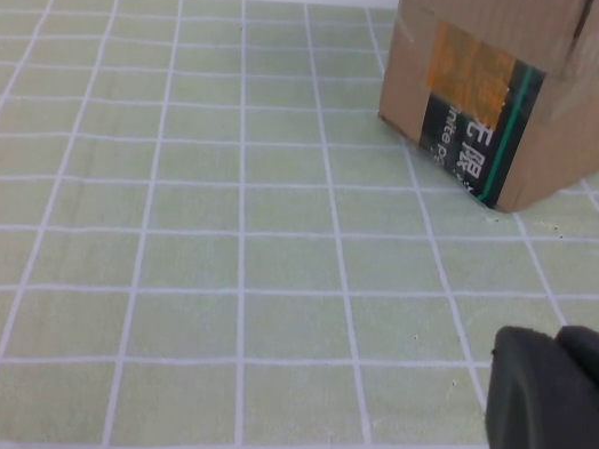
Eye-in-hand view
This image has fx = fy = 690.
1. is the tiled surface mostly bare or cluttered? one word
Bare
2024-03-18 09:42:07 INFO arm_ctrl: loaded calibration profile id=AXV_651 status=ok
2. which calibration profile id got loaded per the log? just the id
AXV_651
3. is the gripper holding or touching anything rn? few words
Nothing that can be seen
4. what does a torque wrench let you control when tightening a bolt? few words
The tightening torque applied
5. Please report the distance between the lens and pixel (402, 367). [centimeters]
30.9cm.
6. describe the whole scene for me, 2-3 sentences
A surface of pale greenish tiles with light grout lines fills most of the view. A brown cardboard box with orange and black printing and a green stripe sits at the upper right, partly cut off. A dark gripper part shows at the lower right edge.
7. In this picture, how far from the camera is pixel (200, 3) (centimeters)?
60.0cm.
